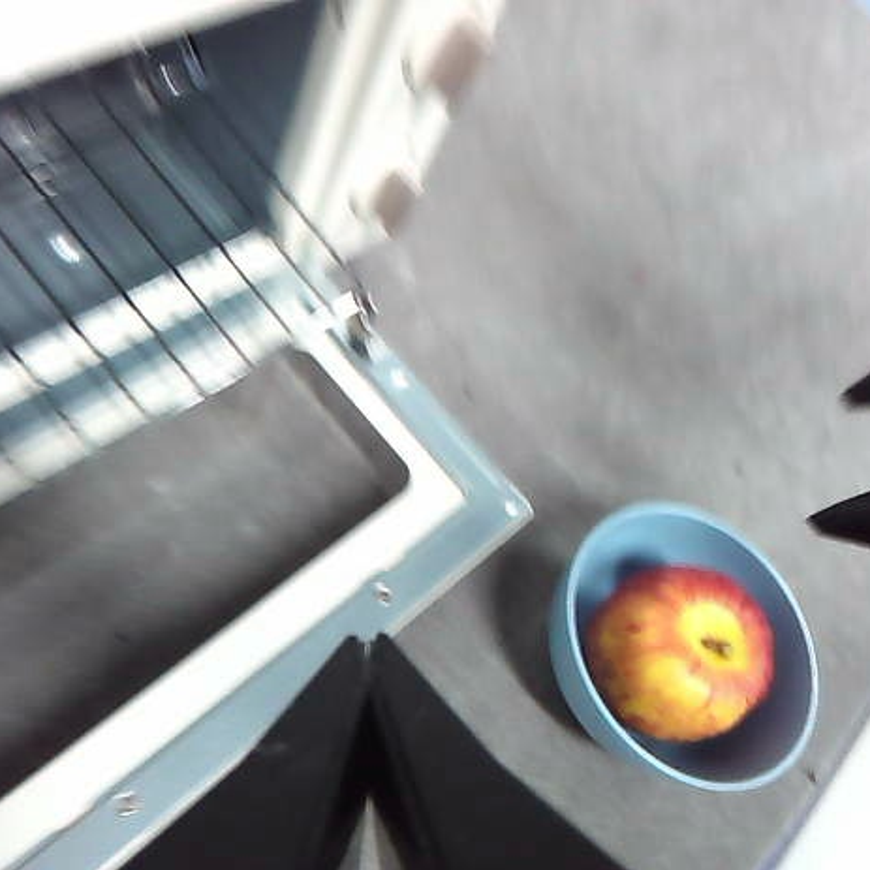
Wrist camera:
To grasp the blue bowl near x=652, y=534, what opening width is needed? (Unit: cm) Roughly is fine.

12 cm.

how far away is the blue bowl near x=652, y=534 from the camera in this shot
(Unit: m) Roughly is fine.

0.41 m.

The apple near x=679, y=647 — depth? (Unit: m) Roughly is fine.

0.36 m.

